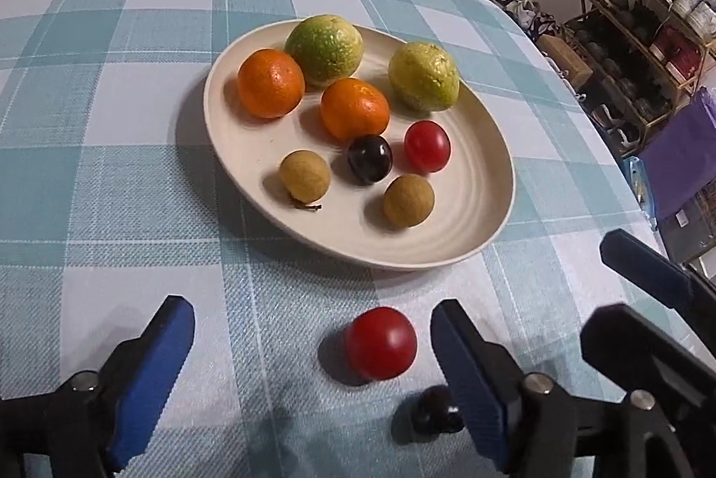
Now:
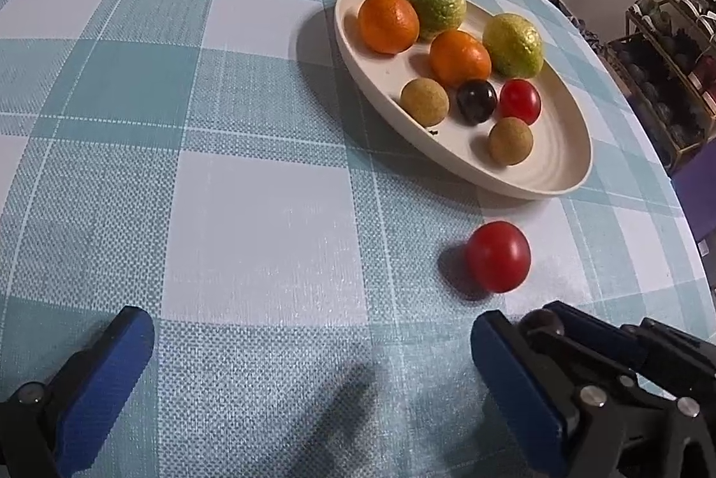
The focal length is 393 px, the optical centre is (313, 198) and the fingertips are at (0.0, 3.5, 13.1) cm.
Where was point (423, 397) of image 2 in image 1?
out of view
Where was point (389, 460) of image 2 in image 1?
out of view
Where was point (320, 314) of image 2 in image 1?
[193, 414]
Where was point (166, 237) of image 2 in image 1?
[58, 354]
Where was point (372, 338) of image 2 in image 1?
[246, 432]
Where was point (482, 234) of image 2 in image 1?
[356, 325]
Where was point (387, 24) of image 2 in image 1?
[262, 91]
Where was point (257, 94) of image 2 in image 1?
[133, 193]
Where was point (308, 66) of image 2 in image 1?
[187, 149]
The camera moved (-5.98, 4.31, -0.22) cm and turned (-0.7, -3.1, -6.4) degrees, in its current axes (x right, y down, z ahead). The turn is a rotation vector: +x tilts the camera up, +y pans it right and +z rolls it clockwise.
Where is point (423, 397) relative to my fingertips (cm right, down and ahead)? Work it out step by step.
In image 1: out of view, so can't triangulate
Depth by eye ≈ 15.3 cm
Right of the camera ≈ 4.9 cm
Down from the camera ≈ 8.8 cm
From the fingertips = (right, down, depth) - fingertips = (4.9, 8.8, 15.3) - (0.0, 3.5, 13.1) = (4.9, 5.3, 2.2) cm
Would the fingertips close on that exact spot? no
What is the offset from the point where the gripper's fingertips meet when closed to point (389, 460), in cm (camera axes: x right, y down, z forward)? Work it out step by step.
In image 1: out of view, so can't triangulate
Depth by eye ≈ 13.4 cm
Right of the camera ≈ 3.2 cm
Down from the camera ≈ 10.8 cm
From the fingertips = (right, down, depth) - fingertips = (3.2, 10.8, 13.4) - (0.0, 3.5, 13.1) = (3.2, 7.3, 0.3) cm
Would the fingertips close on that exact spot? no
